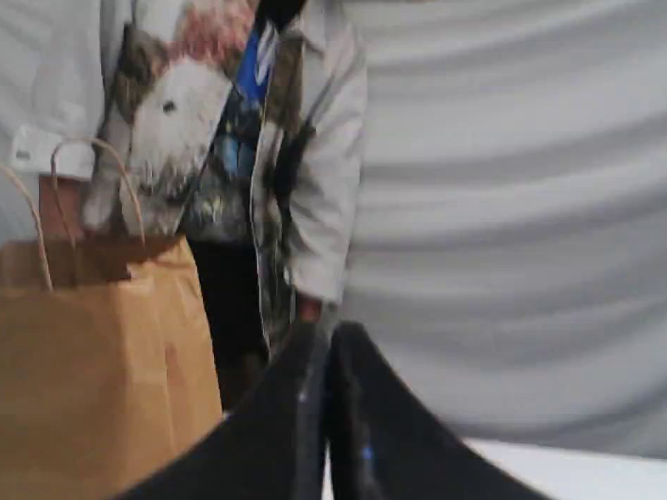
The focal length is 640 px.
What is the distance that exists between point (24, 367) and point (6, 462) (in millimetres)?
60

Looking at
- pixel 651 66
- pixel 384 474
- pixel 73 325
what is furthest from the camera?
pixel 651 66

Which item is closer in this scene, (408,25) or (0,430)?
(0,430)

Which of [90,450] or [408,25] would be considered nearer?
[90,450]

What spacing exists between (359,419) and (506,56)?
68.6 centimetres

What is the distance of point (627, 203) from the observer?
72.4 cm

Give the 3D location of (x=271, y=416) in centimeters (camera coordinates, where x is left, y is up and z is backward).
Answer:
(0.8, -2.1, -8.2)

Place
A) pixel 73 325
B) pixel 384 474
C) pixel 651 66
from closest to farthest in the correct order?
pixel 384 474
pixel 73 325
pixel 651 66

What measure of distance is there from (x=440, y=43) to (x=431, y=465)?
0.688 meters

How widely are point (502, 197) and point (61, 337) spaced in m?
0.510

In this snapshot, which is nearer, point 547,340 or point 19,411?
point 19,411

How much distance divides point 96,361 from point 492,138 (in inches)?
19.78

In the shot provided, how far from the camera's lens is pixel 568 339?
761 millimetres

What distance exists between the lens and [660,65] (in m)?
0.683

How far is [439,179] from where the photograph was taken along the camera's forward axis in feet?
2.415

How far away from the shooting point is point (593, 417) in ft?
2.575

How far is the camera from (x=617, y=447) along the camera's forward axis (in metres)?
0.799

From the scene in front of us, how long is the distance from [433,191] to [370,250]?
0.331 feet

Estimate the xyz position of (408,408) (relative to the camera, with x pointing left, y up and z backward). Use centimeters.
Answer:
(-1.0, -2.1, -8.6)

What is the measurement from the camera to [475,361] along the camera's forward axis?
0.778 metres

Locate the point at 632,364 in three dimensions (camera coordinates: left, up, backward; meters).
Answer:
(-0.348, -0.133, -0.765)

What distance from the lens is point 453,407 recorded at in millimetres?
795

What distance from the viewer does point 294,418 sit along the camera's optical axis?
82 millimetres
